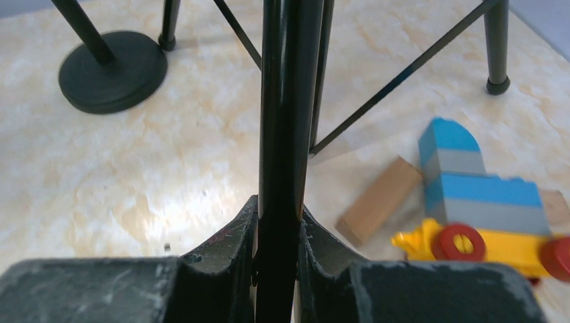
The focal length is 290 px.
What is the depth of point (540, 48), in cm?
32.1
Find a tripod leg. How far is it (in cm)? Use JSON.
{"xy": [167, 40], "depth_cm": 31.7}
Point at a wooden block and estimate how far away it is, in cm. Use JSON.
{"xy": [376, 204], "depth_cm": 21.5}
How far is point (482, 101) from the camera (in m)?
0.288
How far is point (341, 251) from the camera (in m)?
0.082
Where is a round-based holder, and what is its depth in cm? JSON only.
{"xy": [103, 89], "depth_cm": 28.8}
